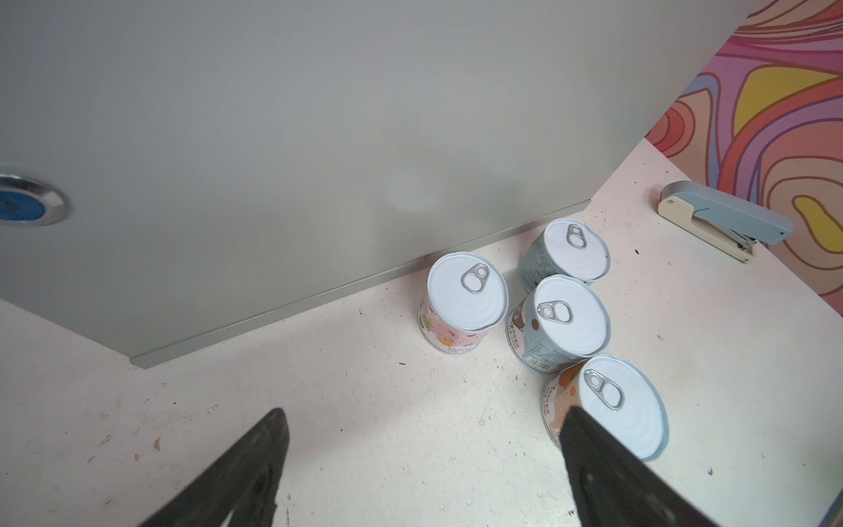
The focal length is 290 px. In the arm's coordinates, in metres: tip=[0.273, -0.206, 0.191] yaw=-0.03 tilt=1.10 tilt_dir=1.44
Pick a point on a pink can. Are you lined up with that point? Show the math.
Pink can: at (465, 305)
Where the gripper would land if lowered vertically: (378, 464)
Offset right in the picture ~ 0.062 m
Offset up in the picture ~ 0.105 m
Picture right, in the arm's axes = (cos(yaw), sin(yaw)) = (cos(-0.03), sin(-0.03)) = (1.000, -0.030)
Picture up, in the arm's axes = (-sin(yaw), cos(yaw)) = (0.030, 1.000)
Move = offset right * picture right + offset up * picture up = 0.062 * (1.000, -0.030) + 0.105 * (0.030, 1.000) = (0.065, 0.103) m
Goal = tip + move = (0.273, -0.206) + (0.065, 0.103) = (0.338, -0.103) m
Distance to move = sqrt(0.065**2 + 0.103**2) = 0.122 m
Lined up (within 0.02 m)? 0.122 >= 0.02, so no
